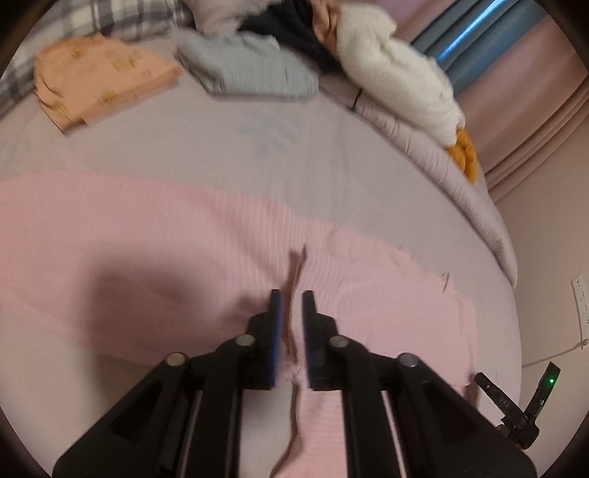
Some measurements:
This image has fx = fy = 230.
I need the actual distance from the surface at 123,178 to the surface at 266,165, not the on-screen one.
5.8 in.
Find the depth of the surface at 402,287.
9.6 in.
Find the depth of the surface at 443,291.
11.6 in.
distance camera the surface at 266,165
9.2 in.
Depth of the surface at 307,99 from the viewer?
14.7 in.
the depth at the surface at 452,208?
21.3 in.
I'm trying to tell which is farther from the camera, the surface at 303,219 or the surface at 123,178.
The surface at 303,219.
